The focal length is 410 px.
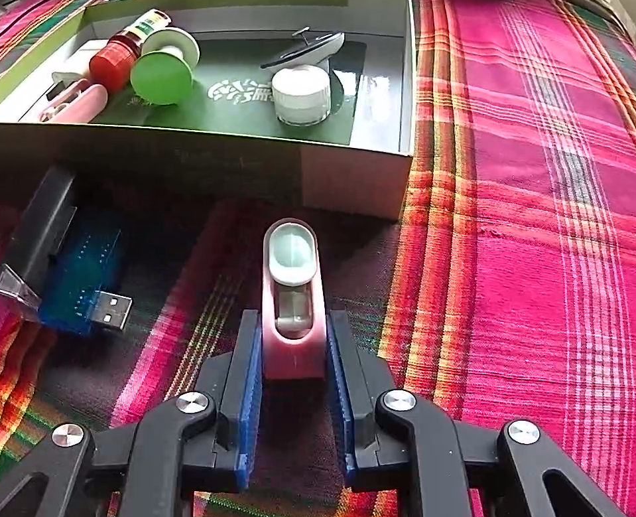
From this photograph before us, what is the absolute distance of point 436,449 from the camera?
67 millimetres

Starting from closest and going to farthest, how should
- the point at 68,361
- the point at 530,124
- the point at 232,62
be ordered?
the point at 68,361 < the point at 530,124 < the point at 232,62

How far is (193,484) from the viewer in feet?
0.21

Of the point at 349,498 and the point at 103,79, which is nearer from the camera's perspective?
the point at 349,498

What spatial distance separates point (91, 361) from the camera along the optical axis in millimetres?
127

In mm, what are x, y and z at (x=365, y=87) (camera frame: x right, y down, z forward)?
(26, -89, 201)

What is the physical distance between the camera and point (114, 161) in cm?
15.7

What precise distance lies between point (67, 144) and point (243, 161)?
0.282ft

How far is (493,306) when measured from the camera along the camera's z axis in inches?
5.34

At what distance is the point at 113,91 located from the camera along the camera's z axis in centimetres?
20.3

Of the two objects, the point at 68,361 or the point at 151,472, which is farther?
the point at 68,361

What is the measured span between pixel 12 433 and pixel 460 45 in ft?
1.05

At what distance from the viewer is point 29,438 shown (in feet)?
0.36

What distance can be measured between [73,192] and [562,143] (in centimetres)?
23.4

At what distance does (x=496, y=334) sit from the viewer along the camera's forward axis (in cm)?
13.1

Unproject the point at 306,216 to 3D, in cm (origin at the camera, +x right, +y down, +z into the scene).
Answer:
(-0.5, -1.7, 15.9)

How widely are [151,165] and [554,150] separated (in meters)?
0.19

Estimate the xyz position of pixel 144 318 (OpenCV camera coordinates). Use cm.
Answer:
(-6.2, 2.2, 13.7)

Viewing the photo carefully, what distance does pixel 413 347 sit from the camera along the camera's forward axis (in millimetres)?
130

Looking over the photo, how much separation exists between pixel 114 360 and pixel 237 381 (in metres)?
0.07

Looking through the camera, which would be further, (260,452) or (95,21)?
(95,21)

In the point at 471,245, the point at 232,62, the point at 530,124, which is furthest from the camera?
the point at 232,62

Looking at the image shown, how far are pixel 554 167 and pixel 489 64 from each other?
9.4 cm
